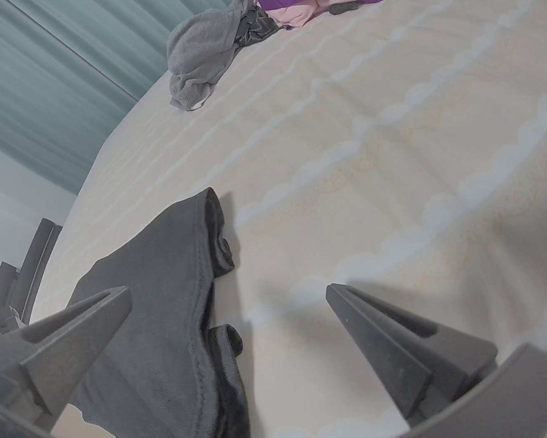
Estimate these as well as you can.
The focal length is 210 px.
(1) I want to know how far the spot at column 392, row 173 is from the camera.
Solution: 12.5 cm
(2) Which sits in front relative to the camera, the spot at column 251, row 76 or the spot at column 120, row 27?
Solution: The spot at column 251, row 76
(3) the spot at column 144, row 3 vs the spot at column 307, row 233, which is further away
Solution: The spot at column 144, row 3
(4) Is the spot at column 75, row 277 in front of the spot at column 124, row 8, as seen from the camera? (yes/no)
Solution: Yes
